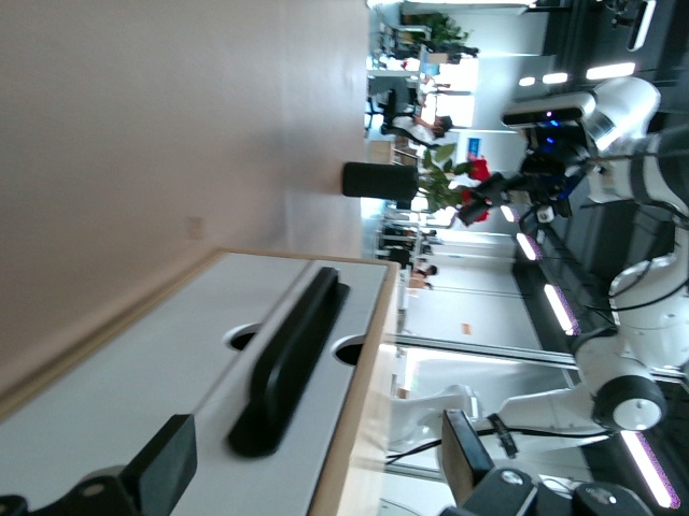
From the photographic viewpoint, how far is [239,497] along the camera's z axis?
0.621 ft

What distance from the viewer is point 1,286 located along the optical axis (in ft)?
0.771

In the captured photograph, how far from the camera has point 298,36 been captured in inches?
26.52

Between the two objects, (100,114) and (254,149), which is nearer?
(100,114)

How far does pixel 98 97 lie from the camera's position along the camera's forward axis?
0.289 m

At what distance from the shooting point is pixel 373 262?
45.1cm

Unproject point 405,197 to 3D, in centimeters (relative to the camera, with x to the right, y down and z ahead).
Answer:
(14.1, -16.1, 102.5)

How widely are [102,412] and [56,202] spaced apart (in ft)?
0.444

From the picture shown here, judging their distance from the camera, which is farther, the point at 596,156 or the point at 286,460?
the point at 596,156

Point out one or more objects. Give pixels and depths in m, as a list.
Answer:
- black bar handle [290,357]: 0.259 m

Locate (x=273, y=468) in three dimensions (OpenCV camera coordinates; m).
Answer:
(-0.036, 0.101, 0.204)

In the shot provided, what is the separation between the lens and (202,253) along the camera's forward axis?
0.445 metres

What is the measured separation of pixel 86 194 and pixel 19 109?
0.065 metres

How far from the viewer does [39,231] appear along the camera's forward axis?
0.835 feet

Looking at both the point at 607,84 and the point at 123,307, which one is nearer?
the point at 123,307

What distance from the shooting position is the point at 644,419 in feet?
2.481

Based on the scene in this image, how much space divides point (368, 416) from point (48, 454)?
0.173m
